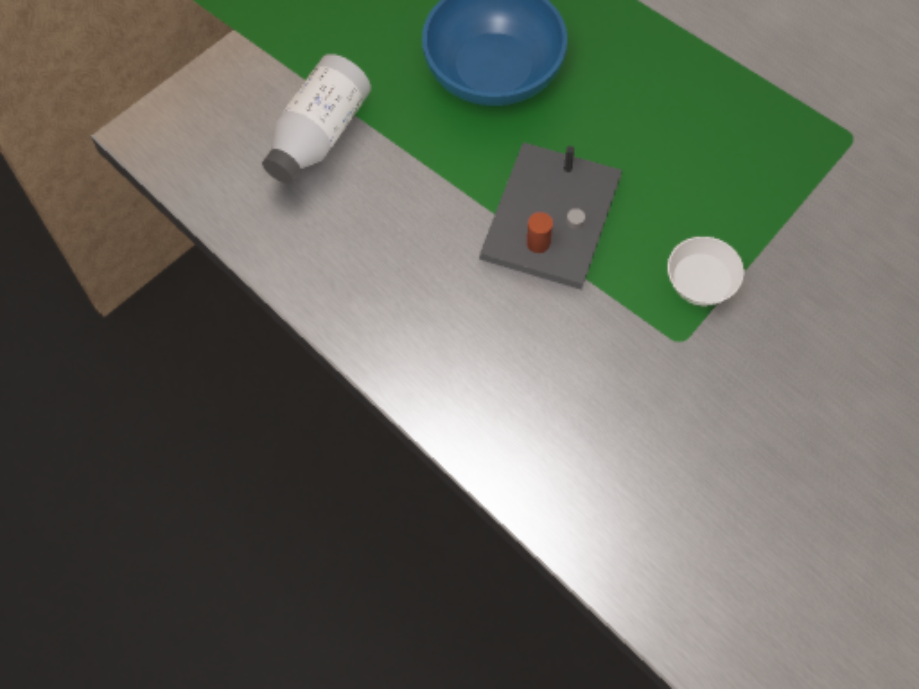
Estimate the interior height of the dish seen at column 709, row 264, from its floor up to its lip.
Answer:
Approximately 0.6 in.
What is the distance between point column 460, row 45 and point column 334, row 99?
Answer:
Approximately 5.7 in.
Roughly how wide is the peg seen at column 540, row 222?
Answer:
Approximately 0.8 in.
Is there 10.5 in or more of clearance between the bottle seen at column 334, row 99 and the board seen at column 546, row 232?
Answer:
No.
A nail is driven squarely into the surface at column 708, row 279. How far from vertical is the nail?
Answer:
Approximately 0 deg.
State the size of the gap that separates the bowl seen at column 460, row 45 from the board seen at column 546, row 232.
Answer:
Approximately 1.4 in.
